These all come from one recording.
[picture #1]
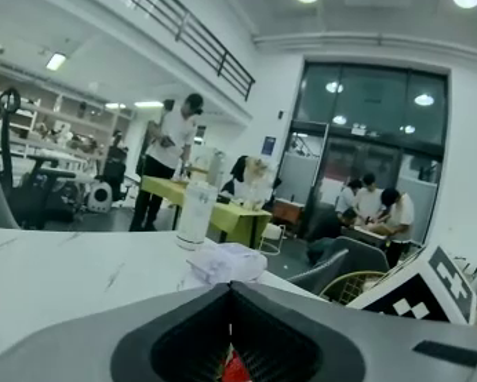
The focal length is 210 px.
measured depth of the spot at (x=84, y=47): 2.70 m
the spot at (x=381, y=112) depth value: 4.35 m
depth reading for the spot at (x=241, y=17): 4.45 m
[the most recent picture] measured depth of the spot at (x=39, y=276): 0.24 m
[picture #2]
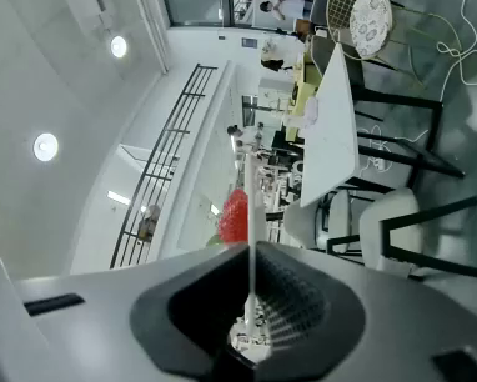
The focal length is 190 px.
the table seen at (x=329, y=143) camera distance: 0.80 m
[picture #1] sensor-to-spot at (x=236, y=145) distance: 5.74 m
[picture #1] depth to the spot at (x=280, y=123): 5.21 m
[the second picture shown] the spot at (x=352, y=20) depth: 0.85 m
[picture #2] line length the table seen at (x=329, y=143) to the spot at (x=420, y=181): 0.86 m
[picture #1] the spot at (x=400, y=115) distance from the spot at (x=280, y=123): 2.97 m
